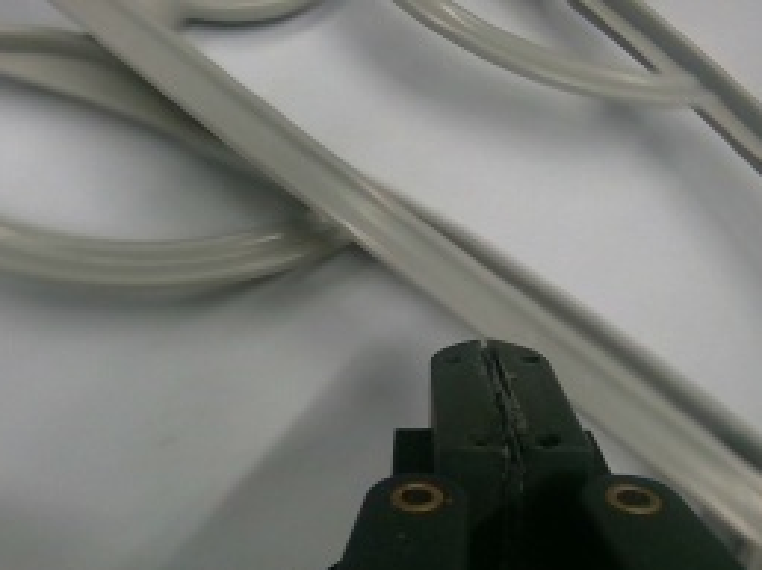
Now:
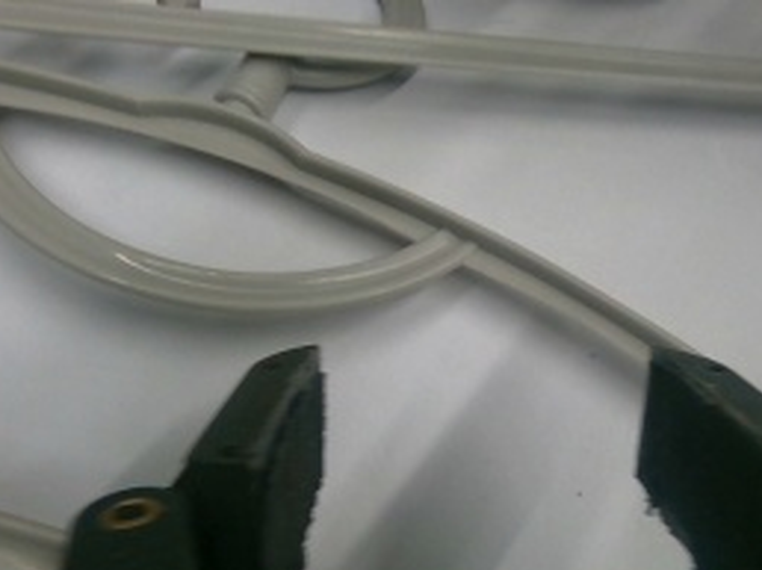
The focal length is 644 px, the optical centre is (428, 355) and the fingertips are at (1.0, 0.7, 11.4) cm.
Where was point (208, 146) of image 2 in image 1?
[77, 87]
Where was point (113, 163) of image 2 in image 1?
out of view
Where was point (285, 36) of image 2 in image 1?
out of view
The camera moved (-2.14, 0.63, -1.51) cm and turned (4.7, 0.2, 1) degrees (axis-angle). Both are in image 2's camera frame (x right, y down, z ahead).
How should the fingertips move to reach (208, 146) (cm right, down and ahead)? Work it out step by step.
Match in image 1: (77, 87)
Lens distortion: small
Without the rotation = (77, 87) rotated by (-4.7, -0.2, -1) degrees = (80, 153)
Shift in x = 80 - 208 = -128 px
Pixels from centre = 80 - 428 = -348 px
Depth = (focal length * move right - pixels from centre * move ahead) / shift = (644 * (-2.14) - (-348) * (-1.51)) / (-128) = (-1378.16 - 525.48) / (-128) = -1903.64 / (-128) = 14.9 cm
Right of the camera = (x - centre x) * depth / focal length = (208 - 428) * 14.9 / 644 = -5.1 cm
Down from the camera = (y - centre y) * depth / focal length = (146 - 355) * 14.9 / 644 = -4.8 cm
Offset = (right, down, depth) - fingertips = (-5.1, -4.8, 14.9) - (1.0, 0.7, 11.4) = (-6.1, -5.5, 3.5) cm
Would the fingertips close on that exact spot? no
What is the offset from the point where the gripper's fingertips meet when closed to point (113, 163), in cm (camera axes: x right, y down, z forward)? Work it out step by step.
Match in image 1: out of view, so can't triangulate
Depth by eye ~ 15.0 cm
Right of the camera = (x - centre x) * depth / focal length = (113 - 428) * 15.0 / 644 = -7.3 cm
Down from the camera = (y - centre y) * depth / focal length = (163 - 355) * 15.0 / 644 = -4.5 cm
Offset = (right, down, depth) - fingertips = (-7.3, -4.5, 15.0) - (1.0, 0.7, 11.4) = (-8.3, -5.2, 3.6) cm
Would the fingertips close on that exact spot? no
